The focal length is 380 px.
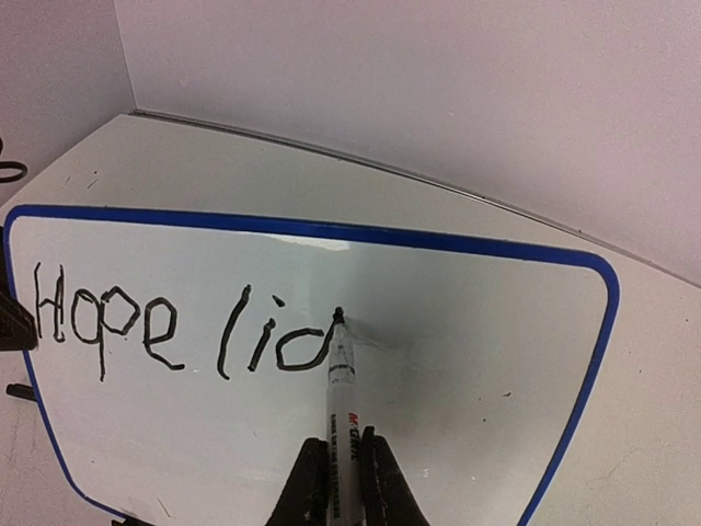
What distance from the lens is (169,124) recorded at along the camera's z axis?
1.949 feet

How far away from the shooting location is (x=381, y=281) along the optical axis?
5.55 inches

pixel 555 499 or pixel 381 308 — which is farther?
pixel 555 499

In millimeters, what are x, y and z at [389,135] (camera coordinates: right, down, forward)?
(66, -182, 511)

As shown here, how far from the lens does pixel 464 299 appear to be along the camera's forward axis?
5.53 inches

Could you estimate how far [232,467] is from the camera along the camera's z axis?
6.69 inches

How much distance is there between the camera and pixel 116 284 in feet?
0.495

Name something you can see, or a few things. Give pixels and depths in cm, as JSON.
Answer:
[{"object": "white marker", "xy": [343, 389], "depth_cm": 10.9}, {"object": "board", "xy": [460, 351], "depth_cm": 14.6}]

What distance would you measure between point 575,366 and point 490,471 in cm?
6.8

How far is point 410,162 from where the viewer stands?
529mm

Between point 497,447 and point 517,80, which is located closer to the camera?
point 497,447

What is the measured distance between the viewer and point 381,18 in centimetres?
39.1

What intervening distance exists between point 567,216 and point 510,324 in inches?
16.77

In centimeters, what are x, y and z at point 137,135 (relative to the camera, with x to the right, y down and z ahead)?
(-35.7, -22.3, 56.5)

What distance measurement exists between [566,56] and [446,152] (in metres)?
0.213

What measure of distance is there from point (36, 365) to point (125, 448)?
7.5 cm

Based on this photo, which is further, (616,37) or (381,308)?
(616,37)

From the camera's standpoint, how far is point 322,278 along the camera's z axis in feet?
0.467
